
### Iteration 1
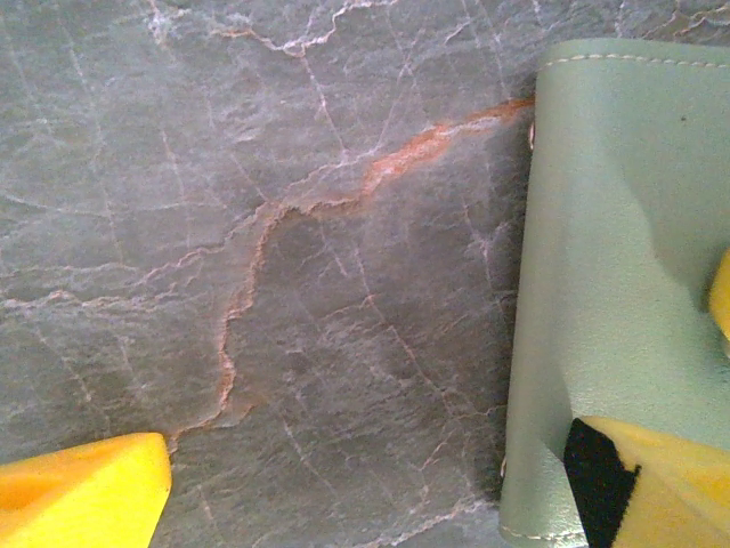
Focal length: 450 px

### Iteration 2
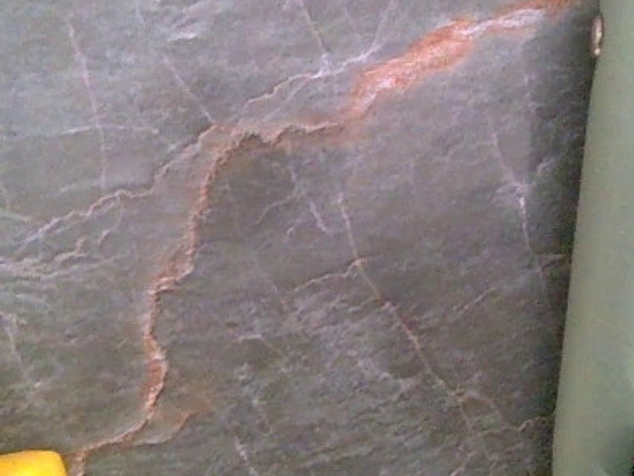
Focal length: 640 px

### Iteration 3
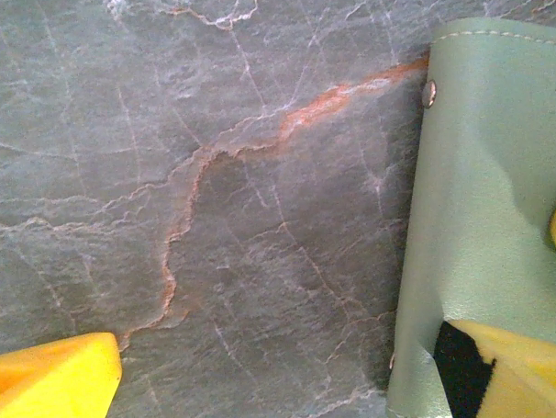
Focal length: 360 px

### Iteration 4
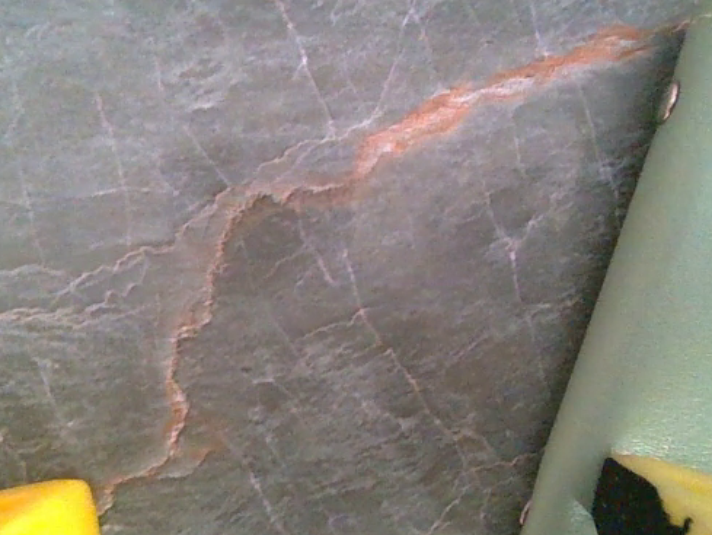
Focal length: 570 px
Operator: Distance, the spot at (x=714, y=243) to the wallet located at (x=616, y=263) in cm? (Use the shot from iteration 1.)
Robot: 2.3
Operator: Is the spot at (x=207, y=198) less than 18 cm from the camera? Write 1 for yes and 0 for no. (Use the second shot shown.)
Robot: 1
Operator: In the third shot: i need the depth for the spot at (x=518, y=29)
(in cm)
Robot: 8.5
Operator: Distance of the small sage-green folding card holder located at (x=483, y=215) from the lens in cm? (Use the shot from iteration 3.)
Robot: 9.3
